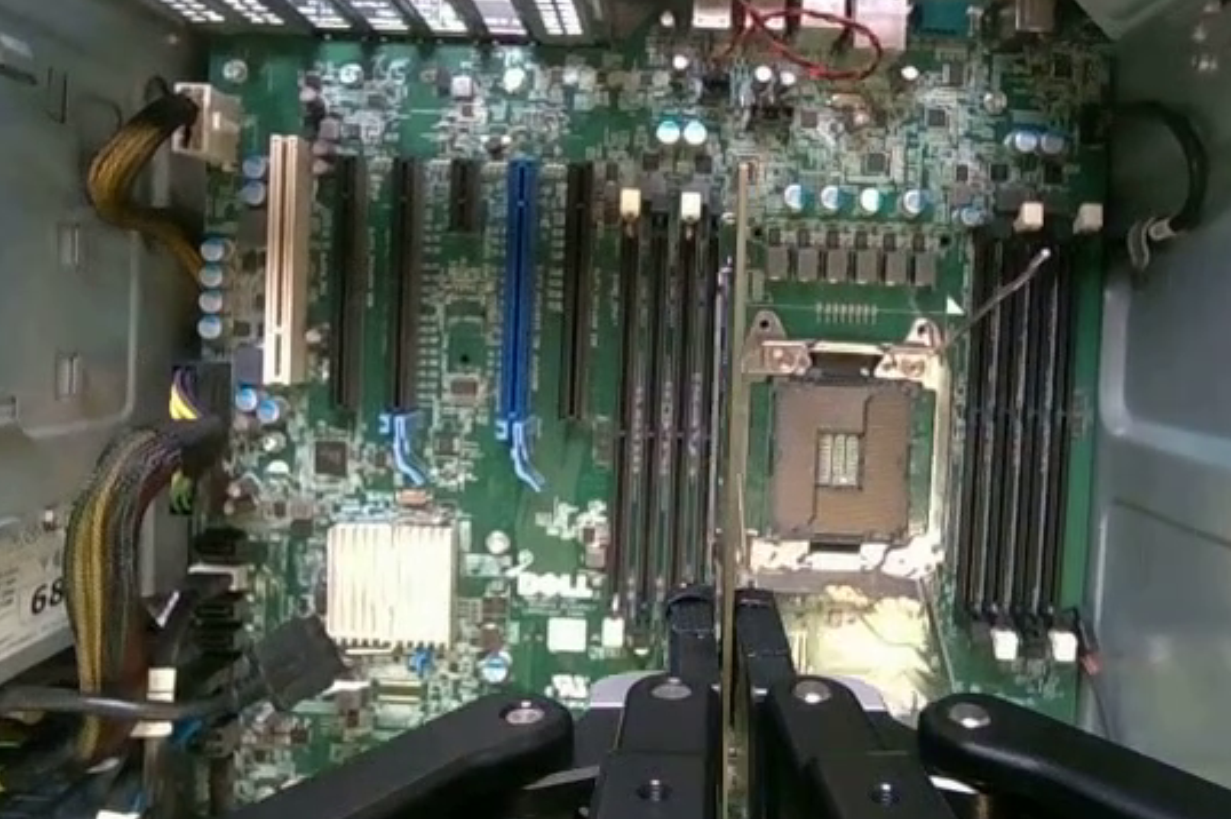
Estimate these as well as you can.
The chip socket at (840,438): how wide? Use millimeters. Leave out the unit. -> 47
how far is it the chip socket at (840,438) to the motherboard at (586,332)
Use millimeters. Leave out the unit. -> 97
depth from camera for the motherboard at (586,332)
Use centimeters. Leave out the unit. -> 31.7
